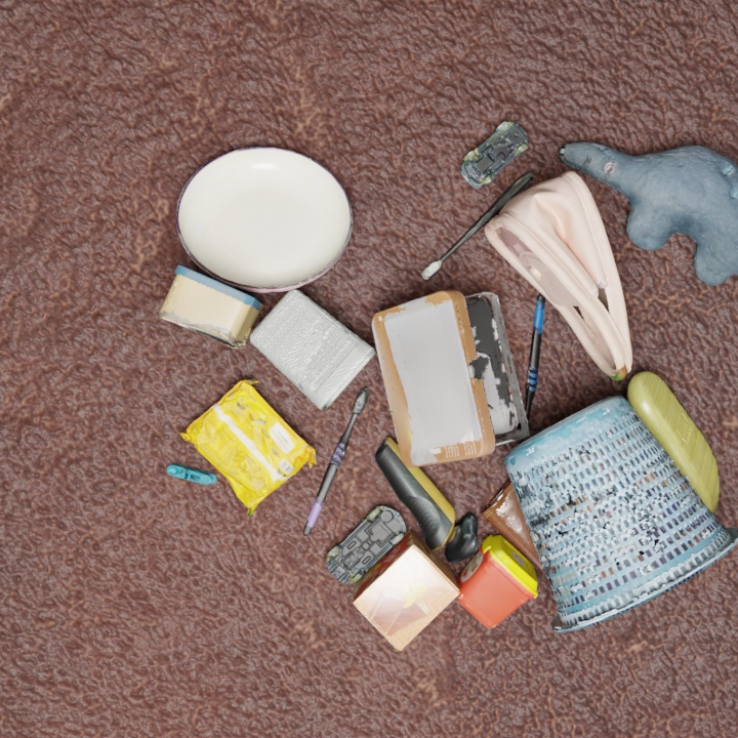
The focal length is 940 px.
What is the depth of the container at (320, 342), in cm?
106.3
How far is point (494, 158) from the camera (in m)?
1.09
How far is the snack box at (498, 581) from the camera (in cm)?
108.6
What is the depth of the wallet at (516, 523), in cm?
111.7
